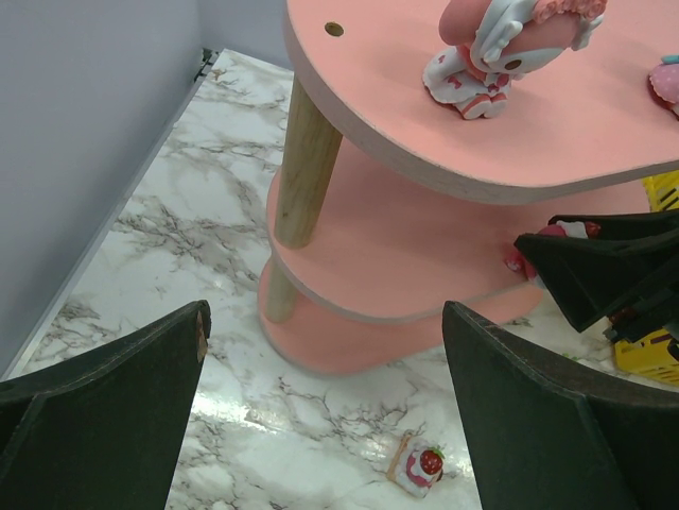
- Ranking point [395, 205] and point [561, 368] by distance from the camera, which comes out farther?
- Point [395, 205] lies farther out.
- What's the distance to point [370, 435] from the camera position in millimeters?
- About 450 millimetres.
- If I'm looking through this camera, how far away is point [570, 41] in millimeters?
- Approximately 139 millimetres.
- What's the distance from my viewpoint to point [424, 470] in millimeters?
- It's roughly 384 millimetres from the lens.
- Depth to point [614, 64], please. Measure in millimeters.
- 214 millimetres, roughly.
